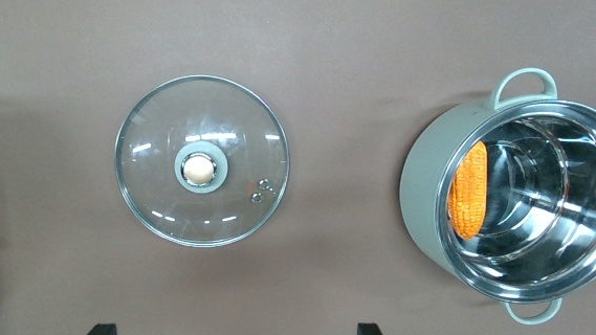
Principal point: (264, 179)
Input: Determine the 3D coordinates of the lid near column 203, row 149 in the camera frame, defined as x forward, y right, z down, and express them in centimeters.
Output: (53.5, -7.9, -4.0)
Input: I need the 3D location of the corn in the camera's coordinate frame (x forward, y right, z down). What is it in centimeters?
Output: (50.1, 25.1, 3.3)
